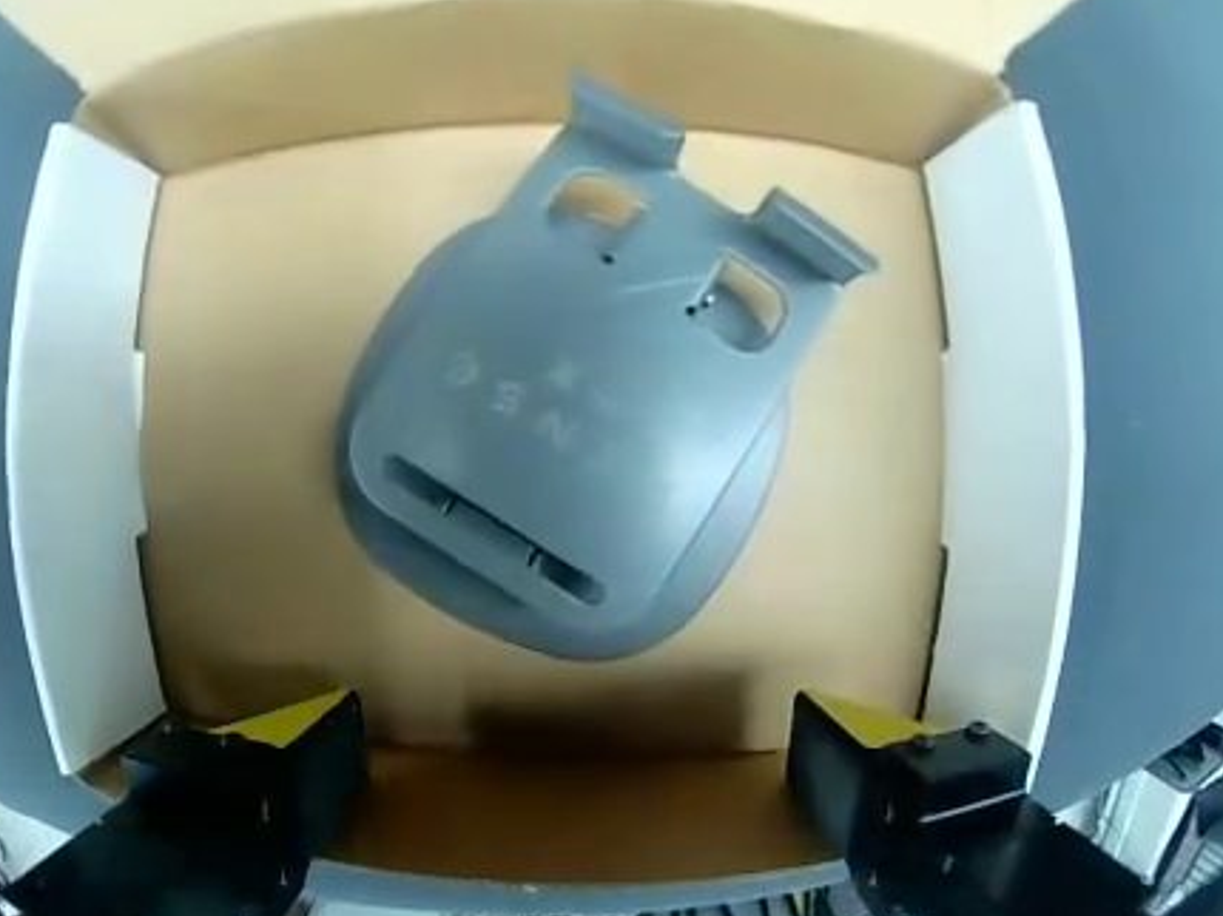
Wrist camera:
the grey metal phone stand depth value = 4.2 inches.
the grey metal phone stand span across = 3.4 inches.
